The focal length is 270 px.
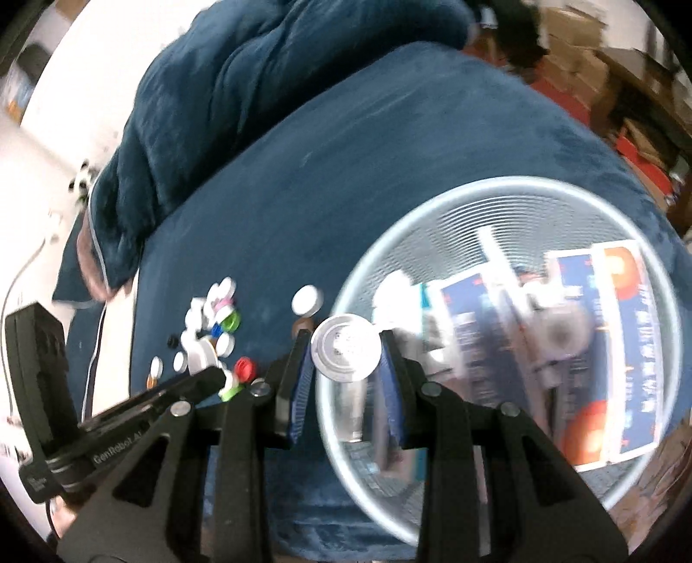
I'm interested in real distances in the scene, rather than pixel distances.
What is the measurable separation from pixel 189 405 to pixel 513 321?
0.14 metres

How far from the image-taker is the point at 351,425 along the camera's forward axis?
14.0 centimetres

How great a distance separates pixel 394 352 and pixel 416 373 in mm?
14

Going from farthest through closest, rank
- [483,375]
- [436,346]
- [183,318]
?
[183,318] → [436,346] → [483,375]

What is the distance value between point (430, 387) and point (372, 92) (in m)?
0.46

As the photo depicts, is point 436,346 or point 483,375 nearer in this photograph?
point 483,375

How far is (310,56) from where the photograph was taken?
0.38m

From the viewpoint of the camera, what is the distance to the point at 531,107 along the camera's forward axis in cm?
22.0

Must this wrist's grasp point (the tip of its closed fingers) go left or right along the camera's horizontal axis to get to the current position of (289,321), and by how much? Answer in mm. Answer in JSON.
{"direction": "left", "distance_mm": 58}

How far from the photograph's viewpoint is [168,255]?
516 mm

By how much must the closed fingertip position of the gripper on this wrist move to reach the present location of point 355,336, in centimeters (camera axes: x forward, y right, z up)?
(-1.3, 0.5, 1.1)

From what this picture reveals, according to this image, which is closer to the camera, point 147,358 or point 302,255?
point 302,255

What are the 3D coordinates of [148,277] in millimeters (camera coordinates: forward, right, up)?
(546, -489, 4)

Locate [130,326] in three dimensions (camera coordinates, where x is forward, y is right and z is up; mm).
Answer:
(518, -540, -121)

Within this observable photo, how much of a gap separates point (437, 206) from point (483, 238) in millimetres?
48

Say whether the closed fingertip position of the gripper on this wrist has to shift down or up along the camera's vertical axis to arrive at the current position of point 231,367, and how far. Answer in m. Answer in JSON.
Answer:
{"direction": "down", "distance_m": 0.075}

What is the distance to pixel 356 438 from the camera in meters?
0.13

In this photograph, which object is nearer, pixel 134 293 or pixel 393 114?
pixel 393 114

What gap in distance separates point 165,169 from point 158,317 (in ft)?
1.12

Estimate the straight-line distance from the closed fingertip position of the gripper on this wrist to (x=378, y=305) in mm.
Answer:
56

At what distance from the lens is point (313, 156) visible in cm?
37.5

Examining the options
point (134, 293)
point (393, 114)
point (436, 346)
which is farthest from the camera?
point (134, 293)

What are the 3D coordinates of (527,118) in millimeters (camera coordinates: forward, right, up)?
(219, 225, 194)

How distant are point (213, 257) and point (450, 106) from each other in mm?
432

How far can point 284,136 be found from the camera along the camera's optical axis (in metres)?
0.44

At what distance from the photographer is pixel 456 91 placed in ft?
0.94

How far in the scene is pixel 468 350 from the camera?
4.50 inches
